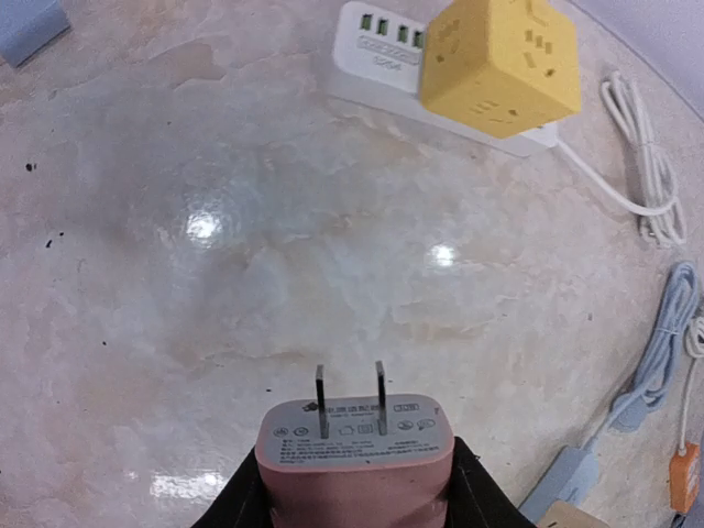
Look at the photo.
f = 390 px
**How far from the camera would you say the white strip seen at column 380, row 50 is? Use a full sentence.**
Relative to the camera, the white strip seen at column 380, row 50 sits at a depth of 0.182 m.

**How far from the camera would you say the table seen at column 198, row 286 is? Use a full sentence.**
Relative to the camera, the table seen at column 198, row 286 sits at a depth of 0.183 m.

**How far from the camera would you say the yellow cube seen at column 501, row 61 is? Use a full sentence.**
Relative to the camera, the yellow cube seen at column 501, row 61 sits at a depth of 0.136 m.

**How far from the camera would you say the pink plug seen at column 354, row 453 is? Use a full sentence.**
Relative to the camera, the pink plug seen at column 354, row 453 sits at a depth of 0.073 m.

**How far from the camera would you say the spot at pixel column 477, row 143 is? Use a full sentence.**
Relative to the camera, the spot at pixel column 477, row 143 sits at a depth of 0.240 m.

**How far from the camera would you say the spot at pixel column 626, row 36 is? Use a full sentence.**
Relative to the camera, the spot at pixel column 626, row 36 sits at a depth of 0.340 m.

